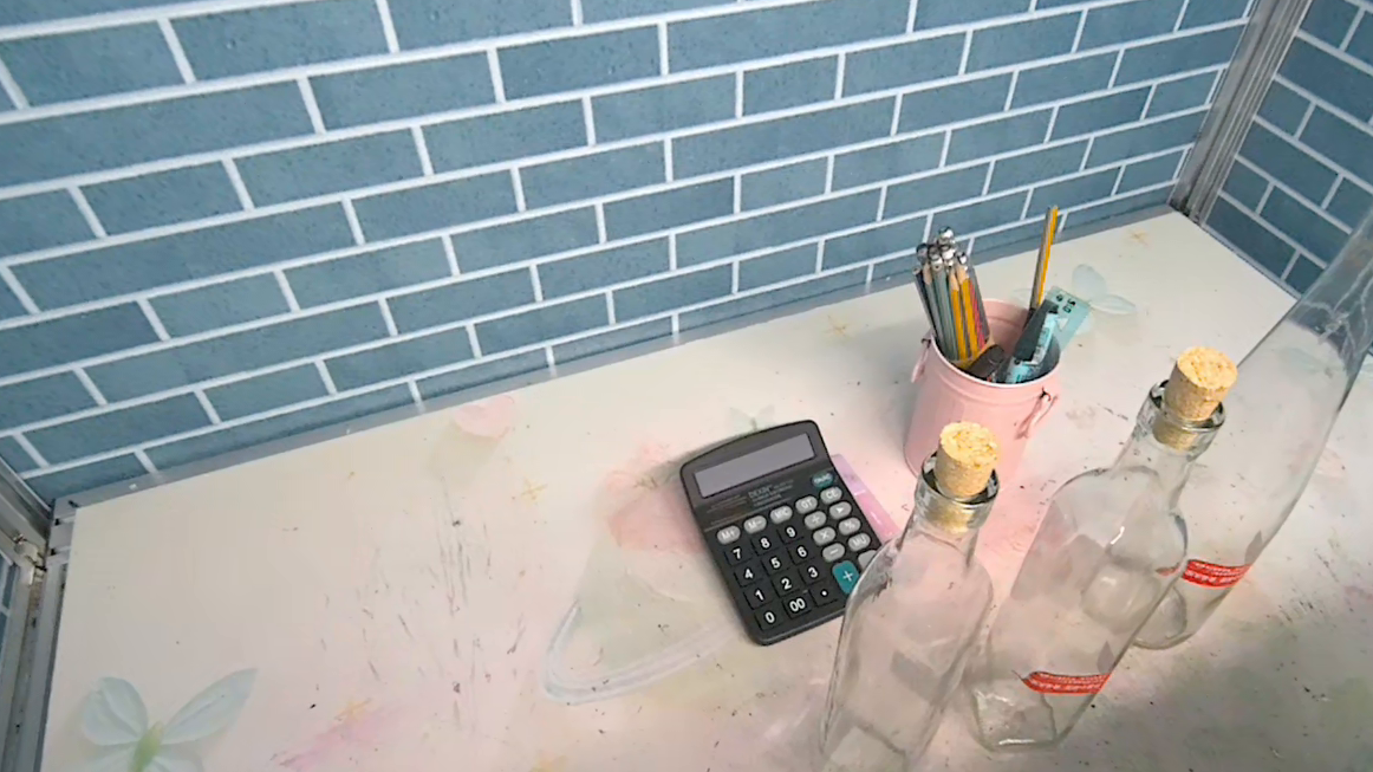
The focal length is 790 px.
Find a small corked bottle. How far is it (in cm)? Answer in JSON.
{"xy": [921, 604], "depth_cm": 33.8}
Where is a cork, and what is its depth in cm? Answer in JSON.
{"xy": [968, 441], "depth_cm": 29.3}
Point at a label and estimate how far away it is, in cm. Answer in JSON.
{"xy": [1046, 682], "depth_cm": 43.7}
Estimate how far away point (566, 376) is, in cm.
71.0
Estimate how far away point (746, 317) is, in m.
0.771
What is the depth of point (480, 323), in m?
0.685
